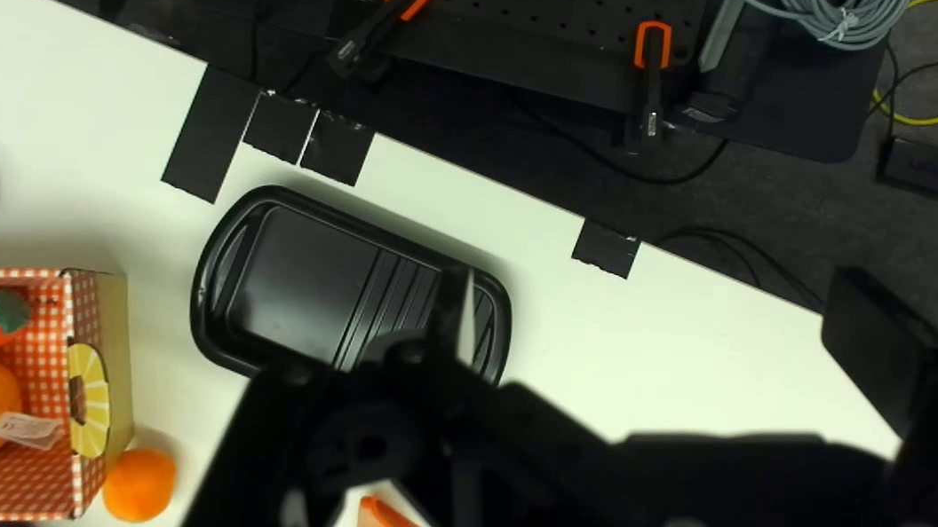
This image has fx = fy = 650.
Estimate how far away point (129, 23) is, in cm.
140.0
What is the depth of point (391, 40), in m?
0.56
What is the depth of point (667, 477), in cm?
7.9
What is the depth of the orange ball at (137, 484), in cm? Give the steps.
True span ≈ 5.0 cm
Edge pixels: (108, 474), (170, 495)
Apparent span = √((170 - 108)² + (495 - 474)²) = 65 px
Depth = focal length · true span / apparent span = 650 · 5.0 / 65 = 50.0 cm
